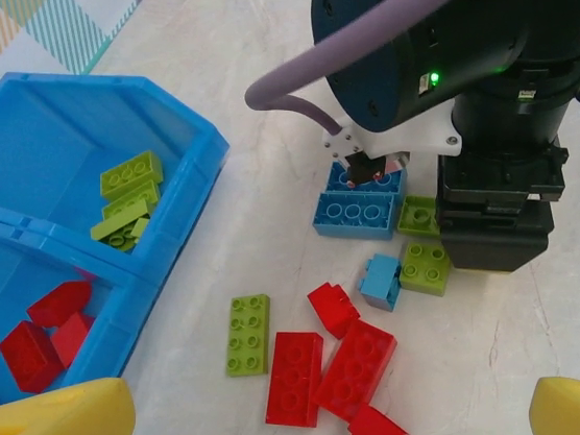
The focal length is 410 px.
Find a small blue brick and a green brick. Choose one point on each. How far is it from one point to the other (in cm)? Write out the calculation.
Small blue brick: at (351, 215), depth ≈ 33.9 cm
Green brick: at (248, 314), depth ≈ 33.5 cm
Difference across the image ≈ 11.7 cm
Depth difference = 33.9 - 33.5 = 0.4 cm
Total distance = √(difference across the image² + depth difference²) = √(11.7² + 0.4²) = 11.7 cm
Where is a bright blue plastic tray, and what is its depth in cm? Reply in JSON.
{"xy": [70, 128], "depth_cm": 47.3}
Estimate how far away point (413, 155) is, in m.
0.363
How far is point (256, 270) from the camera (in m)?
0.361
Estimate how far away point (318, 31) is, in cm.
15.9
